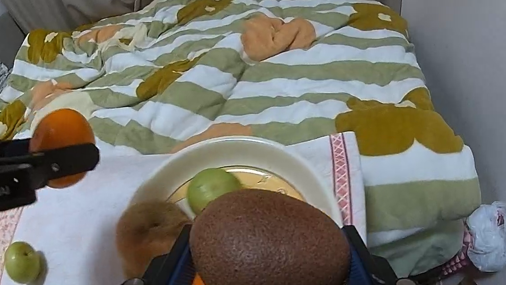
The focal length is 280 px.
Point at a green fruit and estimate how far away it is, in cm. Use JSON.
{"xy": [210, 182], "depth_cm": 22.9}
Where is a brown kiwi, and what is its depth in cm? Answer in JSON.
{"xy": [270, 256], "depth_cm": 8.2}
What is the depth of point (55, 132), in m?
0.14
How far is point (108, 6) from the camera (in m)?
1.04
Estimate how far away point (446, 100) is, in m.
0.73
